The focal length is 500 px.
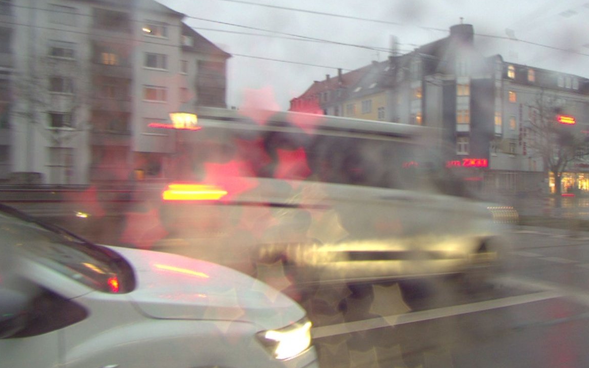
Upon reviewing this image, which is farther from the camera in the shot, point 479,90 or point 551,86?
point 551,86

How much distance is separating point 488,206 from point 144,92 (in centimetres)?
3987

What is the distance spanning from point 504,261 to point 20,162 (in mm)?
39215

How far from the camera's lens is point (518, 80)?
63.0m

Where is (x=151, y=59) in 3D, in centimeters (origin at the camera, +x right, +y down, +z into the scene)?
(-1187, -1006, 4231)

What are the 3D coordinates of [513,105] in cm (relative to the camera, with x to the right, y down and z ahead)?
(2831, -971, 6293)

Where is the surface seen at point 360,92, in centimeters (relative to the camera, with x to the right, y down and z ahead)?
(978, -1303, 7311)

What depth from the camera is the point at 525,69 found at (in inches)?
2545

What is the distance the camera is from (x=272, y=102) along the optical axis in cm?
503

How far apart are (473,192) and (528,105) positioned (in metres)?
65.7

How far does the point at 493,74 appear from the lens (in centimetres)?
5901

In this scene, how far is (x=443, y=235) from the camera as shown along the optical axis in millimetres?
6083

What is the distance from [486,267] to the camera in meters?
6.38

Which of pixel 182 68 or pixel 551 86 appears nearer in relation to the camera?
pixel 182 68

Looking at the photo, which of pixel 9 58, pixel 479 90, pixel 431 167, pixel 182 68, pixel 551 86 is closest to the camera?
pixel 431 167

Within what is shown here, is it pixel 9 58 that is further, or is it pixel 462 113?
pixel 462 113

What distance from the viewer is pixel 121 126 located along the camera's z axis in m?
42.5

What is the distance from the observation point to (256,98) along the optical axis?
200 inches

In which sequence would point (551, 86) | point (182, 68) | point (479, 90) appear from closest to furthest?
1. point (182, 68)
2. point (479, 90)
3. point (551, 86)

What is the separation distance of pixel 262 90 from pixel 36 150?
38.6 metres

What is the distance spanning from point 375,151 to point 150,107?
39336 millimetres

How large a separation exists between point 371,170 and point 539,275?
3.45 metres

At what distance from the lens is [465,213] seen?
6.25 meters
